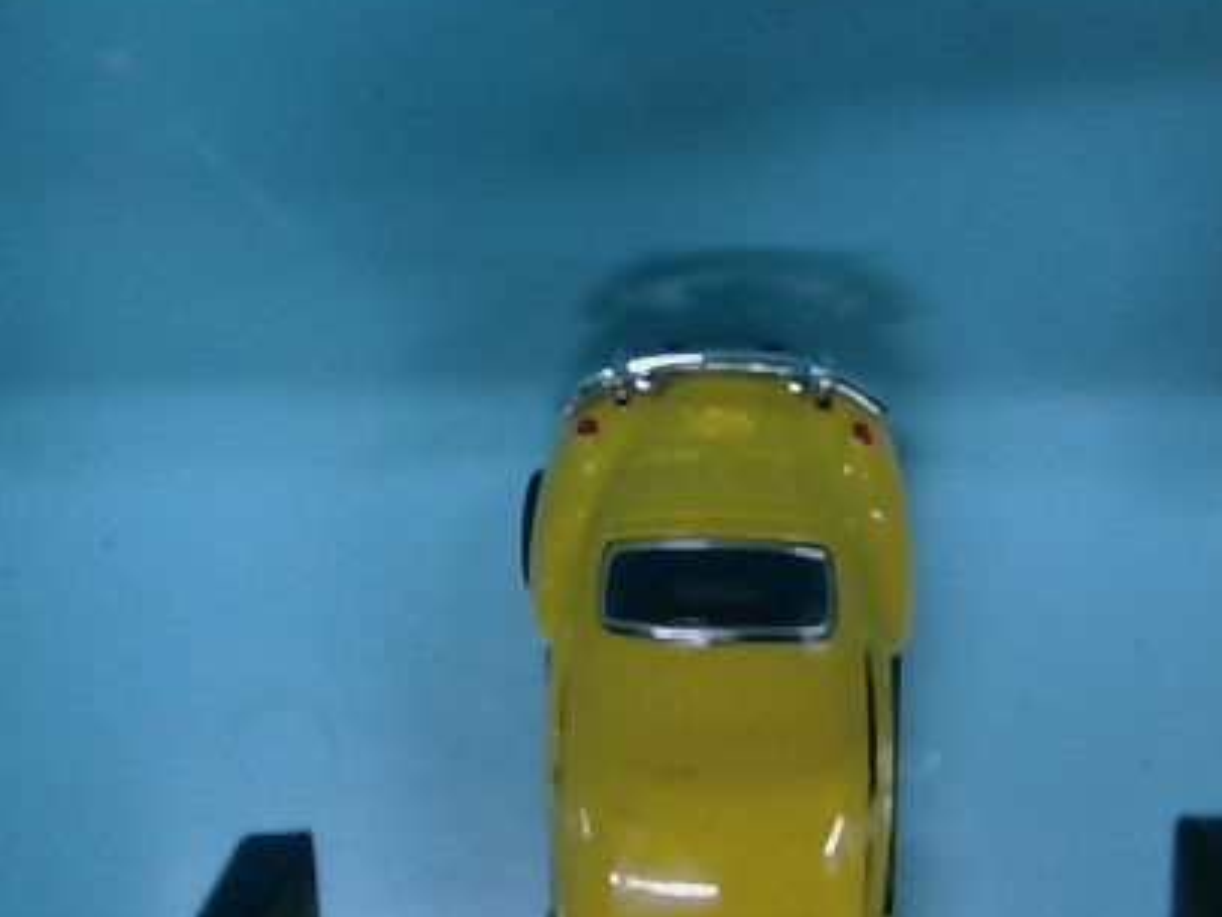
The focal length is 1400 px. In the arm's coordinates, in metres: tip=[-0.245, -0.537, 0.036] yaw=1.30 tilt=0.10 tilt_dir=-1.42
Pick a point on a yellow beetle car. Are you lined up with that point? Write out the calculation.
Yellow beetle car: at (724, 773)
Where the gripper would land: (739, 861)
Error right in the image ~ -0.002 m
Error up in the image ~ 0.011 m
Image right, in the arm's axes = (cos(yaw), sin(yaw)) = (cos(1.30), sin(1.30)) = (0.267, 0.964)
Image up, in the arm's axes = (-sin(yaw), cos(yaw)) = (-0.964, 0.267)
Move = error right * image right + error up * image up = -0.002 * (0.267, 0.964) + 0.011 * (-0.964, 0.267) = (-0.011, 0.001) m
Target = tip + move = (-0.245, -0.537) + (-0.011, 0.001) = (-0.256, -0.536) m
Distance to move = sqrt((-0.011)**2 + 0.001**2) = 0.011 m
Lined up (within 0.02 m)? 0.011 < 0.02, so yes
